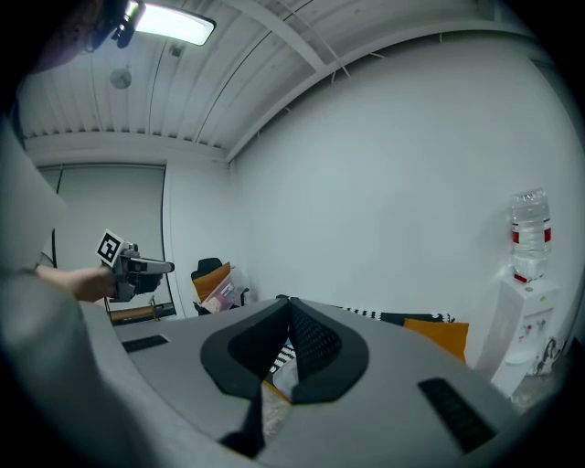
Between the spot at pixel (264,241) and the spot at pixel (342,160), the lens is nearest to the spot at pixel (342,160).
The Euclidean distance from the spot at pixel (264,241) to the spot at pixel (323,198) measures 3 feet.
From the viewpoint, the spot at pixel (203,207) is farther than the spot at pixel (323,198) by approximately 2 feet.
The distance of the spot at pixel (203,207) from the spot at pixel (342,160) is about 6 feet.
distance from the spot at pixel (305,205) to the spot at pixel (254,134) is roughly 5 feet
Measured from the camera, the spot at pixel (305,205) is 4 feet away.
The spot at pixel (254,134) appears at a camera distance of 6 feet.
